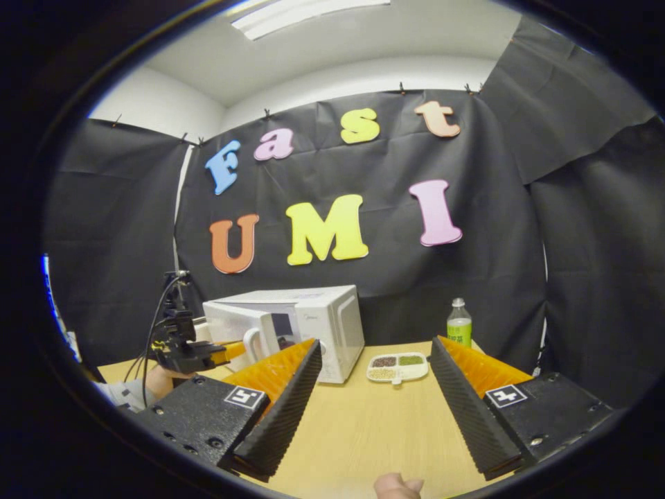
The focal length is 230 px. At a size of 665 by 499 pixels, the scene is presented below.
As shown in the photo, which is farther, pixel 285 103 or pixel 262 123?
pixel 285 103

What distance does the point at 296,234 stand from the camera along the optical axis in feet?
3.15

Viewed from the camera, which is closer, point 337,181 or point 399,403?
point 399,403

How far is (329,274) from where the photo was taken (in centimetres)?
90.1

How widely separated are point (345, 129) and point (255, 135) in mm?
529

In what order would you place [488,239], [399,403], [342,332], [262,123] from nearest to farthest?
[399,403] < [342,332] < [488,239] < [262,123]

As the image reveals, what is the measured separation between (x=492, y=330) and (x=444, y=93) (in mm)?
1343

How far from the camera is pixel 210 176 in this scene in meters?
1.11

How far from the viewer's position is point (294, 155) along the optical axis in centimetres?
101.0

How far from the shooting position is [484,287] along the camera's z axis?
670mm

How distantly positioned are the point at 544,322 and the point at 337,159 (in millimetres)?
1211

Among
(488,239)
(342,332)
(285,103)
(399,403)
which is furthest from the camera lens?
(285,103)

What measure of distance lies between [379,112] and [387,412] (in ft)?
4.27

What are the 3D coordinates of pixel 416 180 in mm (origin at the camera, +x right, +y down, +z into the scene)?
(332, -322, 819)

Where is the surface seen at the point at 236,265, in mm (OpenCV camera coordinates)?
(-466, 85, 1005)

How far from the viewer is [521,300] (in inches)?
23.15

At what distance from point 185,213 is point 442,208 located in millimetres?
1279

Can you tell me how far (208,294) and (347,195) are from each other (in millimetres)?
839

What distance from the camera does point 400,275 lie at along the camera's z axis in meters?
0.79

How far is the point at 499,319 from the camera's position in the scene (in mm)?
626

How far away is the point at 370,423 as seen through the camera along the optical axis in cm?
29.1

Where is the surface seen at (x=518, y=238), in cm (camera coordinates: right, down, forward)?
(67.6, -5.1, 60.9)
